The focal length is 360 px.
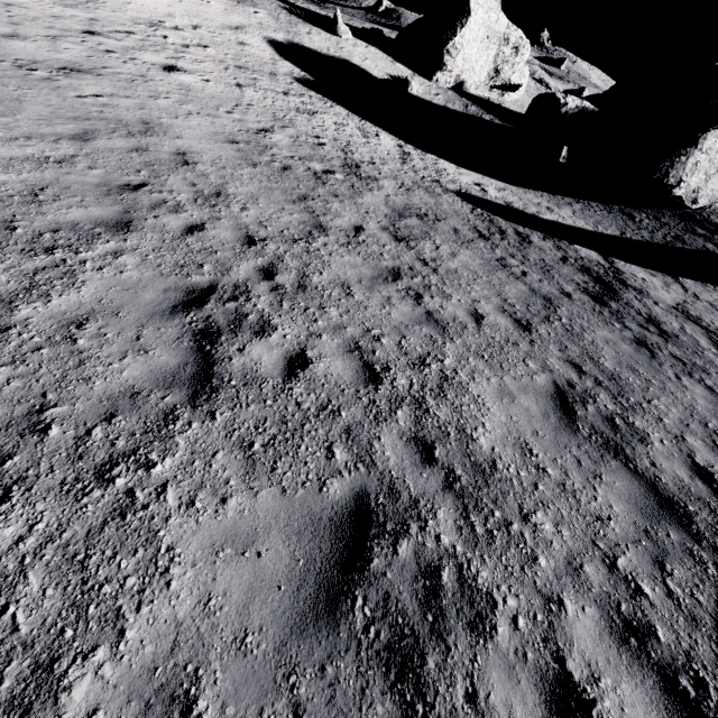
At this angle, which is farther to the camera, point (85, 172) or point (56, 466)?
point (85, 172)

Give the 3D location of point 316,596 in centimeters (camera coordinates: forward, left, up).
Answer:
(284, 33, -187)

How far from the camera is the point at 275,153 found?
12.3m

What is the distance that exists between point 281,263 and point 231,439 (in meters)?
4.09

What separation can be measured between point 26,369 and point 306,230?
6002 mm

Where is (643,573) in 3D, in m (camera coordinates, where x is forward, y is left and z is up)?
(3.60, -2.85, -2.15)

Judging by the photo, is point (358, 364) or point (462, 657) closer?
point (462, 657)

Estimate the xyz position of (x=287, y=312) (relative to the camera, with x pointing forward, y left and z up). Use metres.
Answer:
(5.69, 1.13, 0.74)

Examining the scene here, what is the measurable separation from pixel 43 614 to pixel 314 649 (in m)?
1.83

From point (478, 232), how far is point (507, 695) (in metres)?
12.4

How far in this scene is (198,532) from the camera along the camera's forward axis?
9.80ft

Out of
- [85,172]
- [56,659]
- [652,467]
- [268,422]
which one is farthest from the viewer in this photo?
[85,172]

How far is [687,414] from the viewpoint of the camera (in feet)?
20.1

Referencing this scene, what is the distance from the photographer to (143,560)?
275 centimetres

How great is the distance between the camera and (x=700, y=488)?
4754 mm

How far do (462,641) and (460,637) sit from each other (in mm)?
25

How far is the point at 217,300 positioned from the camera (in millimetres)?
5477

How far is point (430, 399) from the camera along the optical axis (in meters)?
4.87

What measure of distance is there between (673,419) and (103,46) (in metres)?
21.6

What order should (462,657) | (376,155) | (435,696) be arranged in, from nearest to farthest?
(435,696) → (462,657) → (376,155)

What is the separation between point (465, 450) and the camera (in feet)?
14.1

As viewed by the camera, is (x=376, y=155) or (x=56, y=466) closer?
(x=56, y=466)

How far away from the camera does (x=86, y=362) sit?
4.03 metres
